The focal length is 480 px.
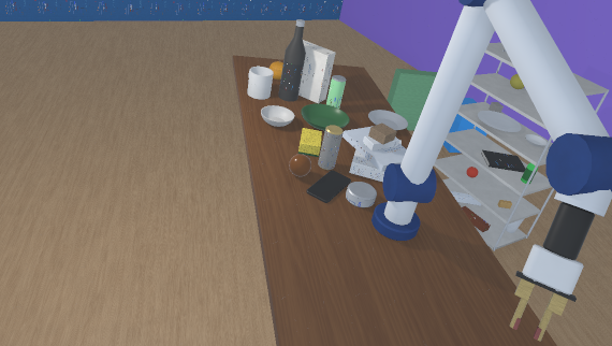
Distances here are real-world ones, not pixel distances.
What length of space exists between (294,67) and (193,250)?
3.044ft

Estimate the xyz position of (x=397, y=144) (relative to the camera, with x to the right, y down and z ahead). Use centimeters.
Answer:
(29.7, -9.3, 155.9)

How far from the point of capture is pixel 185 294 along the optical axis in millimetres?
1928

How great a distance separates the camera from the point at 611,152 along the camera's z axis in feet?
2.33

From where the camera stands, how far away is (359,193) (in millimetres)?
1358

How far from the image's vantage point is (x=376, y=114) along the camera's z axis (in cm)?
184.1

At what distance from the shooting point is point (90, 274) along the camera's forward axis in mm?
1931

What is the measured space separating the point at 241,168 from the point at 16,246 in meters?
1.13

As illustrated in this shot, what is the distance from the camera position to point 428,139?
1.11m

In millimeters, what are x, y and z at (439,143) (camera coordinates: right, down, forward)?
(311, -69, 1121)

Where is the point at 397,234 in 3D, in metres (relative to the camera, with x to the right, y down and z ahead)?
(0.239, 0.159, 1.259)

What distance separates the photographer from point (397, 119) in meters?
1.84

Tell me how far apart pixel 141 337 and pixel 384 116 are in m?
1.20

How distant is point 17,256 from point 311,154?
1287mm

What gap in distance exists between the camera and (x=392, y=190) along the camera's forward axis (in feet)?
3.98

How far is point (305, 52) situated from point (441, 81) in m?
0.82

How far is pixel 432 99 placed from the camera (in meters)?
1.06

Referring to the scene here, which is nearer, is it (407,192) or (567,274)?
(567,274)

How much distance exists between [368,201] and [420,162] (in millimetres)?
245
